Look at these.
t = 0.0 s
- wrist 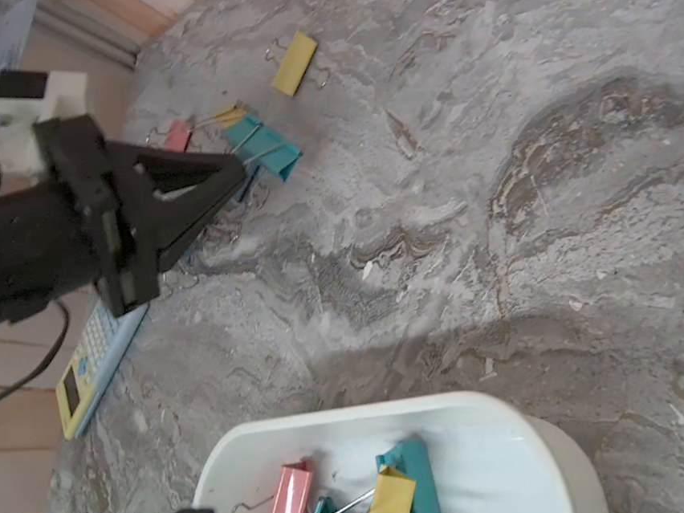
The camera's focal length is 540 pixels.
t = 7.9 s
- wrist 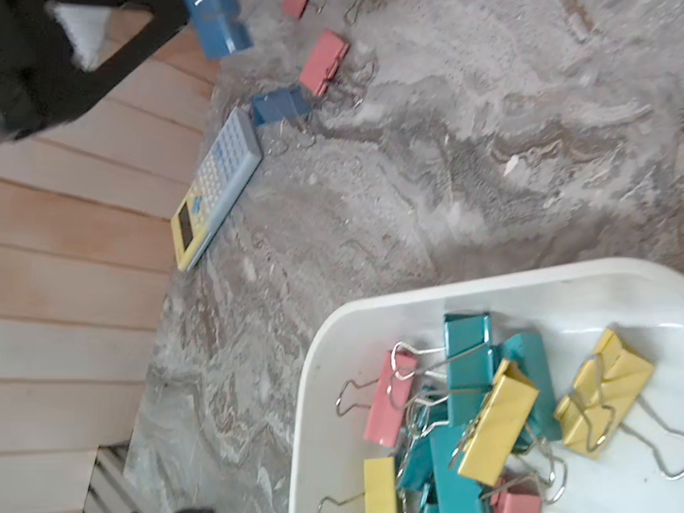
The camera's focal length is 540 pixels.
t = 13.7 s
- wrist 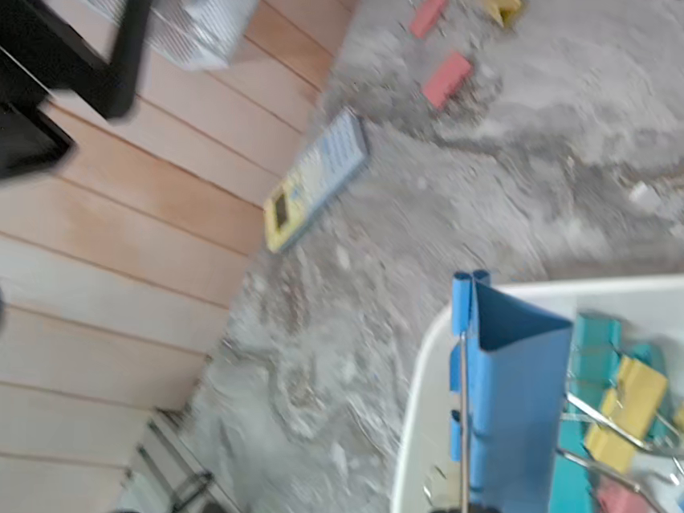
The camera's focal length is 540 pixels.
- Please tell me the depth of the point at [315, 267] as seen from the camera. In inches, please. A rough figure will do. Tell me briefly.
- Maybe 24 inches.
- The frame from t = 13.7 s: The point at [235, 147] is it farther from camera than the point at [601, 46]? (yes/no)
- Yes.
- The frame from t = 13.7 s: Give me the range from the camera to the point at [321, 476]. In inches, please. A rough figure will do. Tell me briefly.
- Maybe 19 inches.
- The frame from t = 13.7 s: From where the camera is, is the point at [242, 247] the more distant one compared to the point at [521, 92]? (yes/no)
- Yes.
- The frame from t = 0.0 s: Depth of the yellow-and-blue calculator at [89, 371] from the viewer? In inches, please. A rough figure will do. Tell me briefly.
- Around 26 inches.
